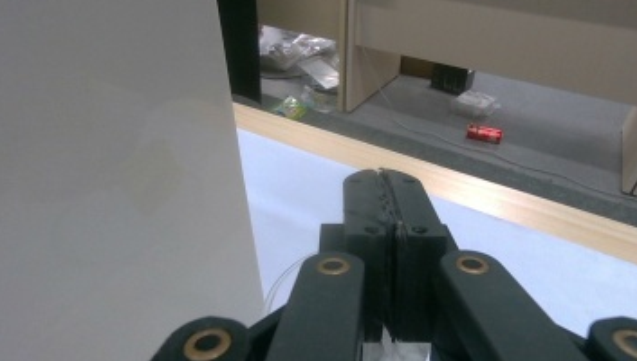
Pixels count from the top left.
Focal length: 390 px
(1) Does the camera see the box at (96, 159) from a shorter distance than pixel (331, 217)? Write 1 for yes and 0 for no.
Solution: 1
